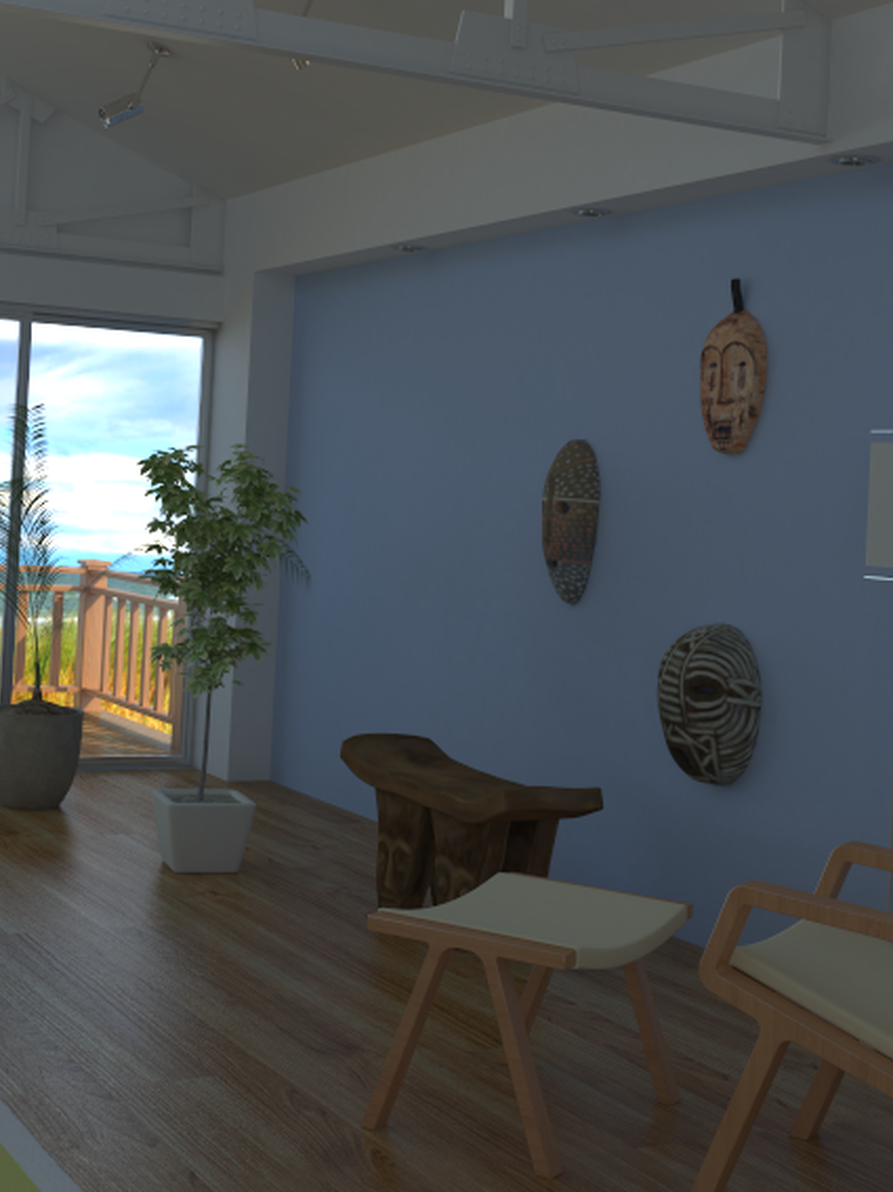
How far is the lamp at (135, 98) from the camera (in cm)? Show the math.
Edges: (167, 48), (108, 128)
True size ≈ 36.8 cm
Apparent size = √((167 - 108)² + (128 - 48)²) = 99 px
Focal length ≈ 1860 px
Depth = focal length · true size / apparent size = 1860 · 36.8 / 99 = 691.4 cm
